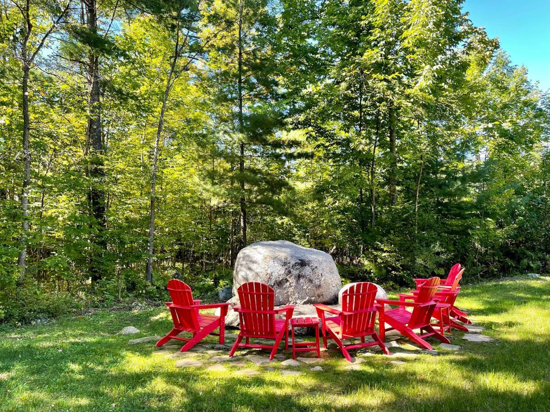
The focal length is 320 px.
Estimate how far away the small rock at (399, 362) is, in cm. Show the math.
Edges: (390, 361), (405, 363)
Real size ≈ 16.8 cm
Size in pixels = √((405 − 390)² + (363 − 361)²) = 15 px
Depth = focal length × real size / size in pixels = 320 × 16.8 / 15 = 358.4 cm
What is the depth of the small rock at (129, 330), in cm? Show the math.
Edges: (117, 333), (139, 331)
Real size ≈ 37.2 cm
Size in pixels = √((139 − 117)² + (333 − 331)²) = 22 px
Depth = focal length × real size / size in pixels = 320 × 37.2 / 22 = 541.1 cm
